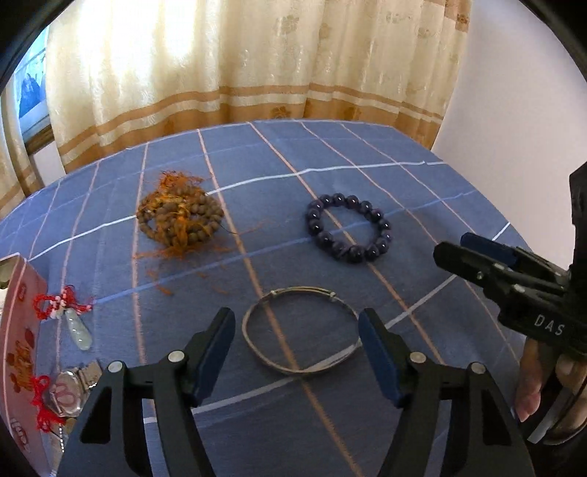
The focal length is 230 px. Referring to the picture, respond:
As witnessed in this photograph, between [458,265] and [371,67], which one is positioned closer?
[458,265]

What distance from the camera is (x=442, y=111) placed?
39.47 inches

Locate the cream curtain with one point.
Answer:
[257, 59]

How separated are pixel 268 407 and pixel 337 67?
39.37 inches

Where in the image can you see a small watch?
(73, 385)

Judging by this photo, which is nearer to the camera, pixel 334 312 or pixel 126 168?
pixel 334 312

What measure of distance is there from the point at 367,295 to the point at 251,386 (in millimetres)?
100

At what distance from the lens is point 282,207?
0.208 m

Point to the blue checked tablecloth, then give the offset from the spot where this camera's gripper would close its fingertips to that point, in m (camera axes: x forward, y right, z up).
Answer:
(367, 165), offset (0.161, 0.102, 0.159)

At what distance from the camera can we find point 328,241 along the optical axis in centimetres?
17.7

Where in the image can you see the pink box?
(15, 330)

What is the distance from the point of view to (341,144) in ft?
1.079

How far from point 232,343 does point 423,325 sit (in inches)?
5.30

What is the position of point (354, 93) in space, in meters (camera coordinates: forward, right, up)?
(0.766, 0.253, 0.686)

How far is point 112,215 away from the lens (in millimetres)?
179

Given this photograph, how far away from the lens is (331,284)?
0.522ft

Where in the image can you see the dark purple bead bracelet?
(349, 228)

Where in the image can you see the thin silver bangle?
[301, 330]

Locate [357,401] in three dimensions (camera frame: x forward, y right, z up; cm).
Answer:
(10.7, 3.6, -8.6)

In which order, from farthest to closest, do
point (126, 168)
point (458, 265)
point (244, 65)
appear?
point (244, 65) > point (126, 168) > point (458, 265)

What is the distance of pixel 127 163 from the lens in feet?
0.790

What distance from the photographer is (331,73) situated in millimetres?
656

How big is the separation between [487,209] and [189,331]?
454 mm
